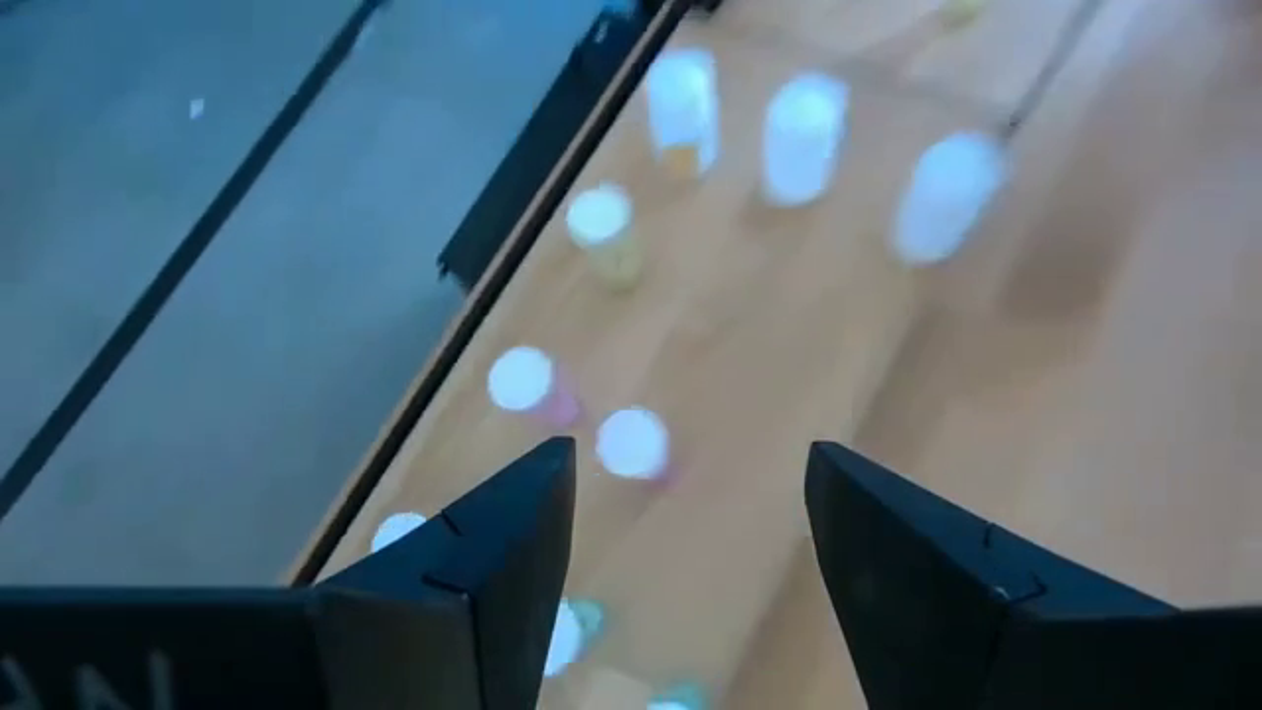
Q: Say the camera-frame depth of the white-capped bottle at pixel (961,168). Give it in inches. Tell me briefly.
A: Roughly 10.3 inches from the viewpoint.
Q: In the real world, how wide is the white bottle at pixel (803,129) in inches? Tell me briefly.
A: I'd estimate 1.5 inches.
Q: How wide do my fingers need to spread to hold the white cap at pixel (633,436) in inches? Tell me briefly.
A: 1.1 inches or so.
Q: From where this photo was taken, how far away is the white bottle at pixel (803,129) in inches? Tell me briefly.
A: It's about 11.2 inches away.
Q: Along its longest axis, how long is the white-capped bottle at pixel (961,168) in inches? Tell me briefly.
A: 2.7 inches end to end.
